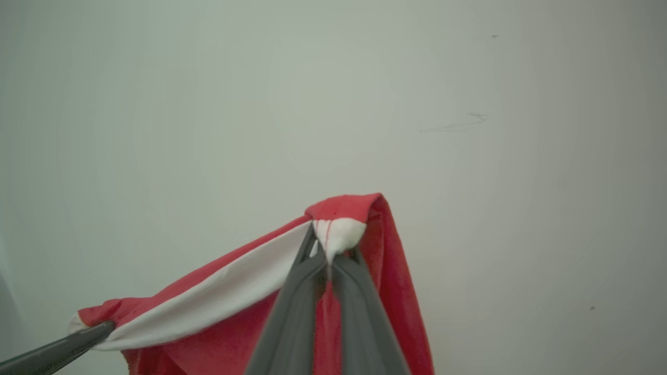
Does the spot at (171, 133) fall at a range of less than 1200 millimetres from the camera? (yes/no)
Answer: Yes
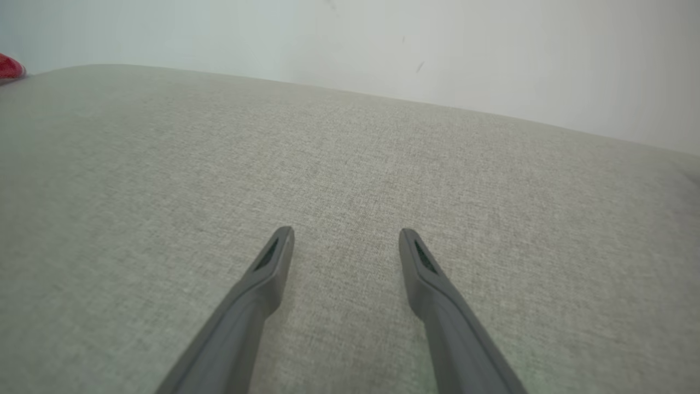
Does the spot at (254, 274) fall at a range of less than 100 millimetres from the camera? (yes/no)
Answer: Yes
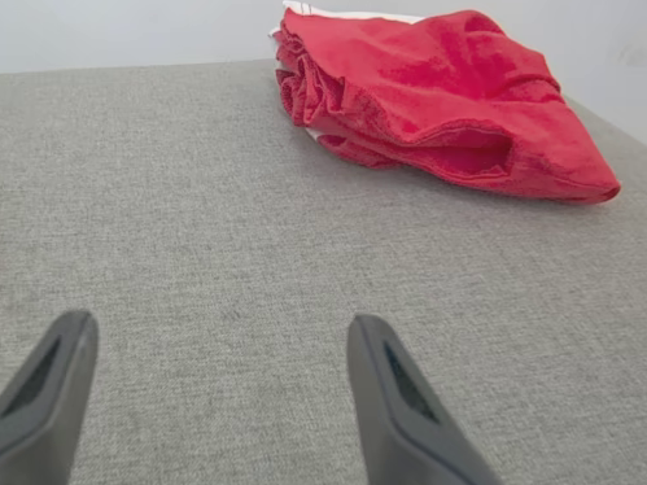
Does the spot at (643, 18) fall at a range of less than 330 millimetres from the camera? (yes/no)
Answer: No
